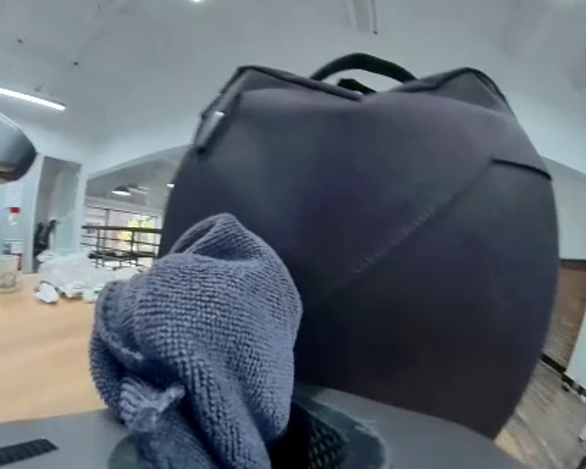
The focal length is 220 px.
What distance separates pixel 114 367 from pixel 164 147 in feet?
11.81

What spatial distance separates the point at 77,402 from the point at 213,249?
9.22 inches

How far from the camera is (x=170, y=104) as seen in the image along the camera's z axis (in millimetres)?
2773

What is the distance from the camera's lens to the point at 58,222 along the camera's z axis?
3.46 metres

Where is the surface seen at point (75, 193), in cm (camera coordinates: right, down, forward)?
(-464.2, -113.0, 339.0)

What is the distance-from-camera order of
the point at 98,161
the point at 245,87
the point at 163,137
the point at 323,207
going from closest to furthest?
the point at 323,207 < the point at 245,87 < the point at 163,137 < the point at 98,161

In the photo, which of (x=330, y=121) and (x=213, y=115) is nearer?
(x=330, y=121)

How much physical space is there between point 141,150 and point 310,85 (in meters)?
3.90

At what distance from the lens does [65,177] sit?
336.1cm

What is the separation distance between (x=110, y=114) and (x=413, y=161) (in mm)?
5208

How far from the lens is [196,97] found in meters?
2.65

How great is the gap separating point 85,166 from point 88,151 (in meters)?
0.32

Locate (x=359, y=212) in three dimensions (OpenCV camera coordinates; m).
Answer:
(0.031, -0.011, 0.103)

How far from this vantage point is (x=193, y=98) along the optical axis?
2.66 metres

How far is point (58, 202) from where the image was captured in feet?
11.04

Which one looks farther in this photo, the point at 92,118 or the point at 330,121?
the point at 92,118

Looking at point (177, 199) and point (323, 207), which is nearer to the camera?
point (323, 207)

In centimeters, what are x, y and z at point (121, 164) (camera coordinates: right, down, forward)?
(-299.7, -139.3, 318.3)

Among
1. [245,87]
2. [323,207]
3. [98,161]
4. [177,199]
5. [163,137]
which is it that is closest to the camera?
[323,207]

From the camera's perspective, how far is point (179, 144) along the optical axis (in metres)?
2.76

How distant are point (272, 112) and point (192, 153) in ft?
0.21

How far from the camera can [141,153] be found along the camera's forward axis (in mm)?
3005

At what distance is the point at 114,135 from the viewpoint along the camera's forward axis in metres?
3.20
